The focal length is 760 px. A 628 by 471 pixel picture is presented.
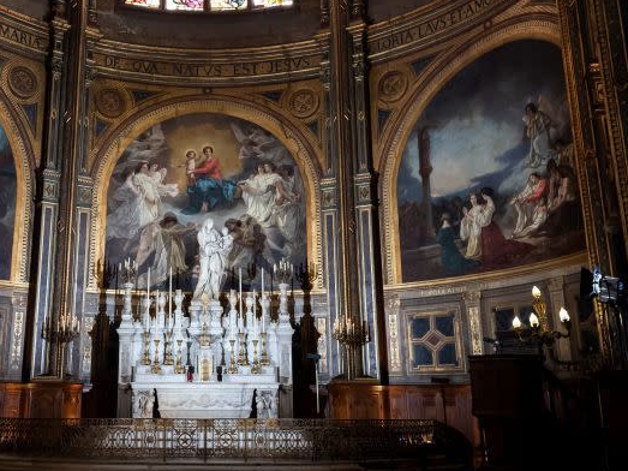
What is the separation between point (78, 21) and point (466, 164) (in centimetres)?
1123

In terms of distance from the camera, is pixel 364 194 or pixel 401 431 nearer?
pixel 401 431

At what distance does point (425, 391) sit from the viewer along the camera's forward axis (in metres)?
18.9

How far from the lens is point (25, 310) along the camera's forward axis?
18714 mm

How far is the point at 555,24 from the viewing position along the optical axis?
16.8 m

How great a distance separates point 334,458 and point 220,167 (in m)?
10.0

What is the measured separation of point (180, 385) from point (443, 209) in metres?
7.73

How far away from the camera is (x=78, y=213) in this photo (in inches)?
783

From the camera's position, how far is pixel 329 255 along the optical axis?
818 inches

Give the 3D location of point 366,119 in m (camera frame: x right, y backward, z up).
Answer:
(1.39, -21.07, 3.16)

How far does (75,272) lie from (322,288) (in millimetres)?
6603

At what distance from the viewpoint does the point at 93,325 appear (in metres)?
19.8

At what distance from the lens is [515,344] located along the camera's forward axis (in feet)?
52.5

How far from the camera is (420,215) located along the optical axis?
19.8 m

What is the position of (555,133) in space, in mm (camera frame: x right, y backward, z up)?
(4947, -16684, 2130)

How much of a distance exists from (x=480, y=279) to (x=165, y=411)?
26.4ft

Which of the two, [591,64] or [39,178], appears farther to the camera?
[39,178]

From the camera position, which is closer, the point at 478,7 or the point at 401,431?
the point at 401,431

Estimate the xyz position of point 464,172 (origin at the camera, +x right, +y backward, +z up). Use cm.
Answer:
(354, -1898, 153)

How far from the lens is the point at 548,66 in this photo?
17152 mm

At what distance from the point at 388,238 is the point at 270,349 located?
13.8ft

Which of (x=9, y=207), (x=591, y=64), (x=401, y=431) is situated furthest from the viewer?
(x=9, y=207)

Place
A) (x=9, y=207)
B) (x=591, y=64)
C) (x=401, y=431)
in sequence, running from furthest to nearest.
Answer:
(x=9, y=207)
(x=401, y=431)
(x=591, y=64)
